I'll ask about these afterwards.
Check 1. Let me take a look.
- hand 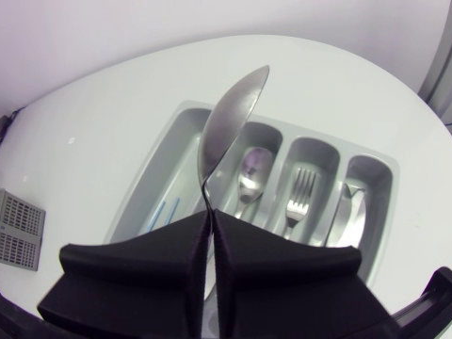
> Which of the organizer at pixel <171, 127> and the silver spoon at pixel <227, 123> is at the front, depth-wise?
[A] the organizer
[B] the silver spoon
B
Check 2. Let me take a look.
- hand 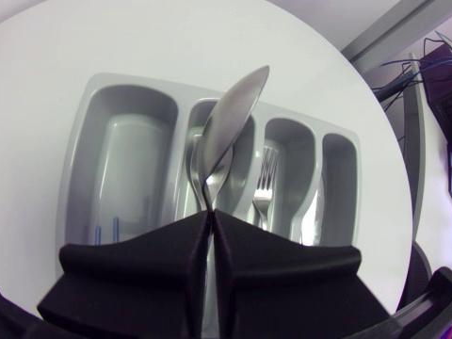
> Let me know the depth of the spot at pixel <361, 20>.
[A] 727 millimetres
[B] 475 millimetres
B
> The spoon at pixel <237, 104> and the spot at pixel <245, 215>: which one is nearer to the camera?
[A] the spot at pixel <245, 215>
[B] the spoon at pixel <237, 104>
B
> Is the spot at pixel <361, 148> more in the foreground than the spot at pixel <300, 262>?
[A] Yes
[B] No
B
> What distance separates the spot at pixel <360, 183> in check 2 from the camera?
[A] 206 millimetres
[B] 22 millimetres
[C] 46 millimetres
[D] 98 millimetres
A
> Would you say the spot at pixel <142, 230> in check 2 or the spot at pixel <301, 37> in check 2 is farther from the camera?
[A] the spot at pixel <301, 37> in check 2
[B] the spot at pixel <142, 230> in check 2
A
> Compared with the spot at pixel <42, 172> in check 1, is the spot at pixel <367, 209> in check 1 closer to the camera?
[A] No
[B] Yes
B
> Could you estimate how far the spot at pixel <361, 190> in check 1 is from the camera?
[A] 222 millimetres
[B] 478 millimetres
A
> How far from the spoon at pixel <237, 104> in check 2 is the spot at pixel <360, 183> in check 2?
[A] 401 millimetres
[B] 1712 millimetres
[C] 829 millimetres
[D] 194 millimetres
D
